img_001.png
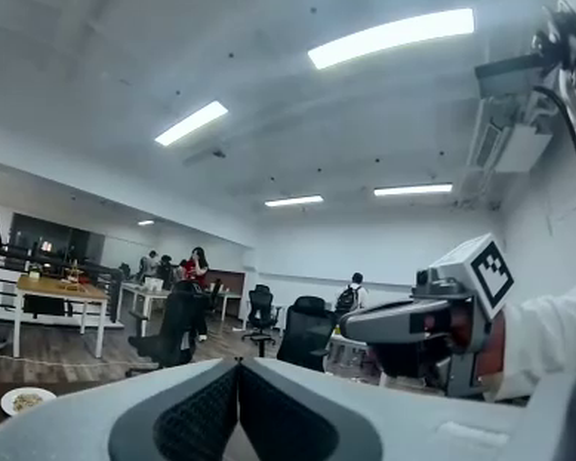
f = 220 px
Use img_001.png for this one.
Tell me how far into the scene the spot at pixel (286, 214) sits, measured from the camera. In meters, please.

The camera depth at the spot at pixel (286, 214) is 5.70 meters.

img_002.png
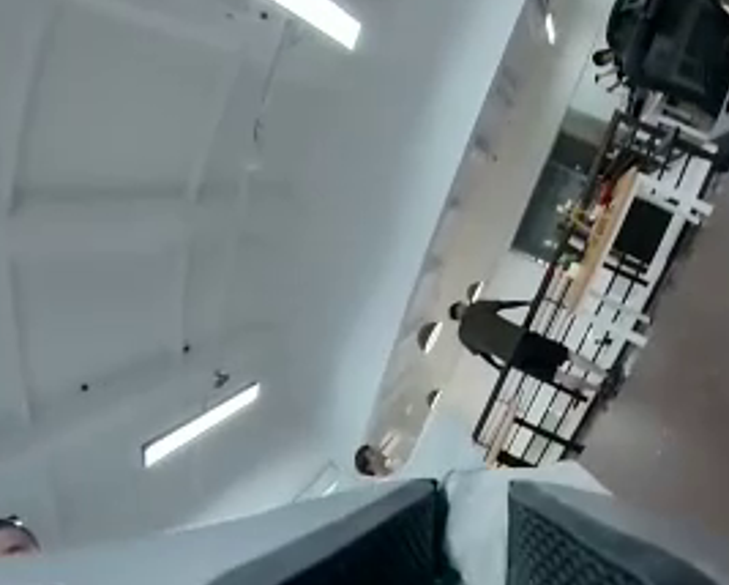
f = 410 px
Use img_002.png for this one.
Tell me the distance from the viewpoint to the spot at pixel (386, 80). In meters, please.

The spot at pixel (386, 80) lies at roughly 3.85 meters from the camera.

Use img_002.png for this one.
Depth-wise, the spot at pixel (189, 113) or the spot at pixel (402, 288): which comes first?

Checking the spot at pixel (189, 113) against the spot at pixel (402, 288), the one with less depth is the spot at pixel (189, 113).

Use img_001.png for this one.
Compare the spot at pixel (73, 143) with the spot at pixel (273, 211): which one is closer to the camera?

Between the spot at pixel (73, 143) and the spot at pixel (273, 211), the one more in the foreground is the spot at pixel (73, 143).

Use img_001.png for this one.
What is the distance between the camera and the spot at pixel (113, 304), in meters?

The spot at pixel (113, 304) appears at a camera distance of 2.97 meters.

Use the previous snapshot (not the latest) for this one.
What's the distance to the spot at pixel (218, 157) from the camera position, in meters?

The image puts the spot at pixel (218, 157) at a depth of 4.07 meters.

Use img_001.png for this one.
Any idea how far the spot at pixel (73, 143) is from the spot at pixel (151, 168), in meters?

The segment joining the spot at pixel (73, 143) and the spot at pixel (151, 168) has a length of 1.44 meters.

